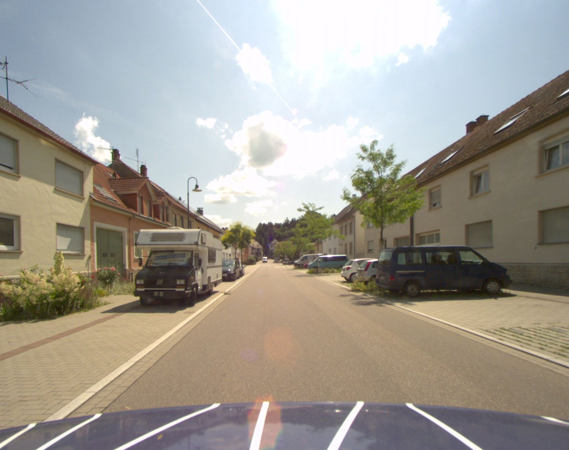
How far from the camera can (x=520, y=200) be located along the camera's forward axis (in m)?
14.4

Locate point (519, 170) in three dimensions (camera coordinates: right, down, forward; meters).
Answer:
(11.09, -2.46, 14.60)

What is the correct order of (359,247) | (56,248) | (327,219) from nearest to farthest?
1. (56,248)
2. (327,219)
3. (359,247)

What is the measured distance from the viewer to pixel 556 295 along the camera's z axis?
1062 centimetres

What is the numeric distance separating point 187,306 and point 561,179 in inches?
621

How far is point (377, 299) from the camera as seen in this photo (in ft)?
35.4

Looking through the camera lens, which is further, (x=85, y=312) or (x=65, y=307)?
(x=85, y=312)

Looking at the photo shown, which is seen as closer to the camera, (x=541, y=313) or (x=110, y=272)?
(x=541, y=313)

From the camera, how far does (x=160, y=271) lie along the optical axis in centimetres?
913

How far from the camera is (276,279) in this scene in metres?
21.5

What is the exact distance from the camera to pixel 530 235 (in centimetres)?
1365

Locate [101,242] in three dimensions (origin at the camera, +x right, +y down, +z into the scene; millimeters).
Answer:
(-10198, 981, 14796)

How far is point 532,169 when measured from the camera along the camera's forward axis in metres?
13.9

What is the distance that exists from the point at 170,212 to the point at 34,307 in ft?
62.6

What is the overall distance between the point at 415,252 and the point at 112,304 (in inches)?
463

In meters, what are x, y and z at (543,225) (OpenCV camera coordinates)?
(11.33, 0.13, 13.24)

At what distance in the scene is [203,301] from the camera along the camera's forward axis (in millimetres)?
10840

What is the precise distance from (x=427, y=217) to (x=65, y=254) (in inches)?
905

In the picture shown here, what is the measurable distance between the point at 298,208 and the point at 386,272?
19722 mm

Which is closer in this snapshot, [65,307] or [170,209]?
[65,307]

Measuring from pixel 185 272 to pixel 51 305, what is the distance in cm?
378

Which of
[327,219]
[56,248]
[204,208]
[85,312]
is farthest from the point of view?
[204,208]

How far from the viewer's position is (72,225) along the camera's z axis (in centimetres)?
1270
